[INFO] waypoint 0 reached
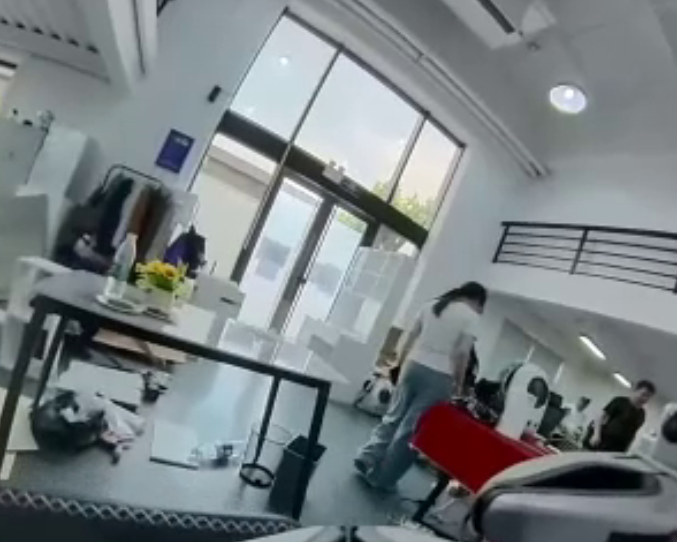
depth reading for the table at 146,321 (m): 1.0
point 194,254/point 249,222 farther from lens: point 249,222
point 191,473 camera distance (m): 1.4
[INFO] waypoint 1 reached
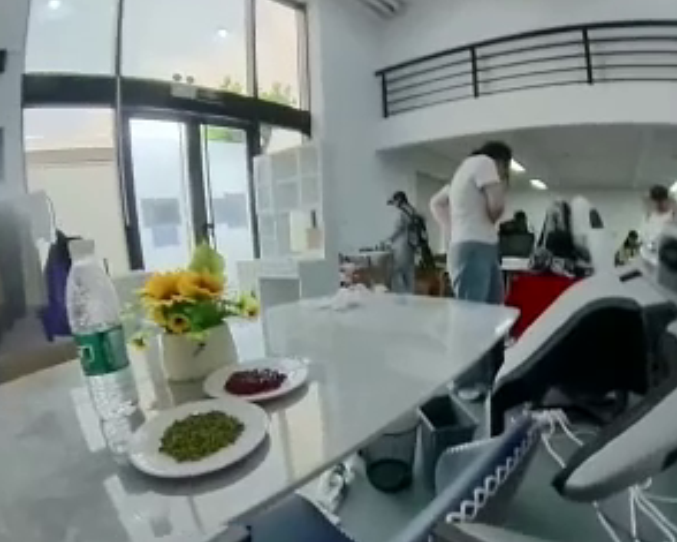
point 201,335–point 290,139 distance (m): 4.9
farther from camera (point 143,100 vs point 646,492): point 143,100
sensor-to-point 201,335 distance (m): 0.5
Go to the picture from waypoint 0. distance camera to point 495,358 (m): 6.5
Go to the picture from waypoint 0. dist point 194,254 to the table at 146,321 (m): 3.0
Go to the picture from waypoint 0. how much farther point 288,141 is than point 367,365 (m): 0.7
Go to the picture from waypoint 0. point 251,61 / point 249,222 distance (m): 2.1
